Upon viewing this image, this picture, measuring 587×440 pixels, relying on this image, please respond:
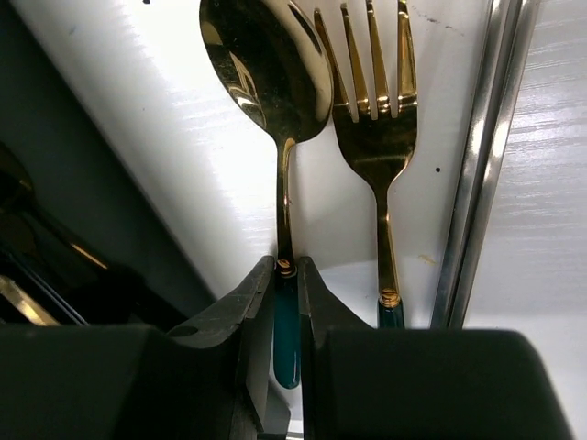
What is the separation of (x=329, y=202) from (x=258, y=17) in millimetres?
62

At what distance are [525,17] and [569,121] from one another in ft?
0.10

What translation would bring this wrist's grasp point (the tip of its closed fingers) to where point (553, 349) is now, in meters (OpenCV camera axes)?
(0.113, 0.037, 0.002)

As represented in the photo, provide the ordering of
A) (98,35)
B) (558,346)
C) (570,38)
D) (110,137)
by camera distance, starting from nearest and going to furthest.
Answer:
(570,38)
(98,35)
(110,137)
(558,346)

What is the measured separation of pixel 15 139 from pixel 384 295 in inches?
5.28

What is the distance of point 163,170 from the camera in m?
0.13

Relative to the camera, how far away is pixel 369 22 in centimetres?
9.0

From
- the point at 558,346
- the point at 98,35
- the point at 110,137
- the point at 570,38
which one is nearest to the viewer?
the point at 570,38

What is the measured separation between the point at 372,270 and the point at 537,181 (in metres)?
0.06

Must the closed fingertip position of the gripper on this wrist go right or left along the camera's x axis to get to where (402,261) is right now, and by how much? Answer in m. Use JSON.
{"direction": "right", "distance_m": 0.044}

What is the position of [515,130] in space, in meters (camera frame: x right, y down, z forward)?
(0.060, -0.024, 0.100)

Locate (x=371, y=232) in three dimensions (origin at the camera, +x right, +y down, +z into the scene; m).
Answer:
(0.025, 0.005, 0.131)

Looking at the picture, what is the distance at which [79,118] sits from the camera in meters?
0.12

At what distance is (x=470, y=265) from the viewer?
132mm

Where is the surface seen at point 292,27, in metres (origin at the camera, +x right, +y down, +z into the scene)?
(-0.002, -0.047, 0.090)

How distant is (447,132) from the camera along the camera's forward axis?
0.343 ft

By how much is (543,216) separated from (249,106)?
99 millimetres

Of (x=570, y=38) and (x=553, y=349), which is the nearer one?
(x=570, y=38)

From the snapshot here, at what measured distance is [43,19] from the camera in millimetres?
108

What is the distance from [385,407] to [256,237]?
0.12 meters

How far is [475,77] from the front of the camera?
0.309ft

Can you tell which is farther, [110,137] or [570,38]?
[110,137]

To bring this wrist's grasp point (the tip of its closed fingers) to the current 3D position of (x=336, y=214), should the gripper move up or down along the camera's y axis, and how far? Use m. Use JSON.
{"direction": "up", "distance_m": 0.020}

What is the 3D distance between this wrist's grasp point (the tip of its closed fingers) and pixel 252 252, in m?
0.01

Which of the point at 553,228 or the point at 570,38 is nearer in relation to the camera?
the point at 570,38

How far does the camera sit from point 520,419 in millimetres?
29

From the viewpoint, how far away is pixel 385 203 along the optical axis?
117 mm
